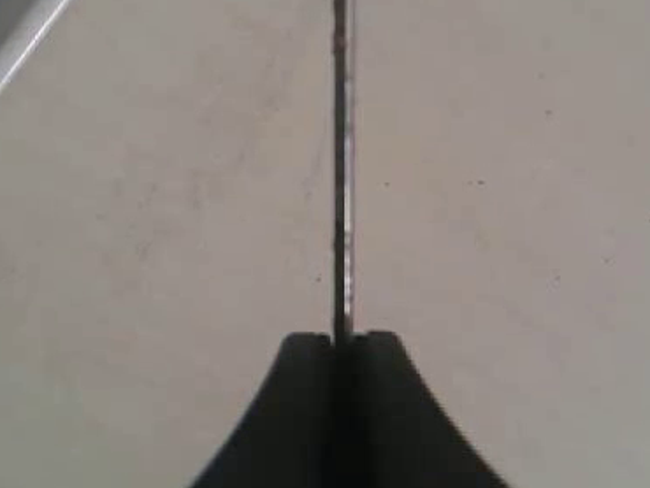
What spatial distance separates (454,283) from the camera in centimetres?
24.4

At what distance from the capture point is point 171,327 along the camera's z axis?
24.1 centimetres

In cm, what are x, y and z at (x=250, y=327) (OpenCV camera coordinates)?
(-2.1, 2.3, 24.2)

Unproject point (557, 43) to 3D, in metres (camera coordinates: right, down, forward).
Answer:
(0.066, -0.057, 0.240)

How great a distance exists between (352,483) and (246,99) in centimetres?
14.5

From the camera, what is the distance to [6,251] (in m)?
0.237

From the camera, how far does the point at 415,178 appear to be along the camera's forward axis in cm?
24.1

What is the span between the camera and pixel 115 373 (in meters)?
0.241

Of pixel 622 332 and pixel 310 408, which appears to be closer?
pixel 310 408

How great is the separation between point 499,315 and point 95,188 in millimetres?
117

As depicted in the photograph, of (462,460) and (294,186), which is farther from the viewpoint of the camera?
(294,186)

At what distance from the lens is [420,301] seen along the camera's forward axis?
0.244m

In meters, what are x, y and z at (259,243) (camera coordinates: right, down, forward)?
(-0.018, 0.000, 0.241)

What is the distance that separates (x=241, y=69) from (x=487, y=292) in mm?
93

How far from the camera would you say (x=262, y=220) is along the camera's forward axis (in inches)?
9.45

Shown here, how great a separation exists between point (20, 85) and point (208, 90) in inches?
1.98

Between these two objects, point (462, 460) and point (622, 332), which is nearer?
point (462, 460)

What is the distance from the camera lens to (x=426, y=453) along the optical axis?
0.287 ft

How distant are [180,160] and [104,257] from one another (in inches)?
1.31

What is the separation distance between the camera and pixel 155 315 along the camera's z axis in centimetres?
24.1

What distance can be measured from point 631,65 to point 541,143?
0.111 feet
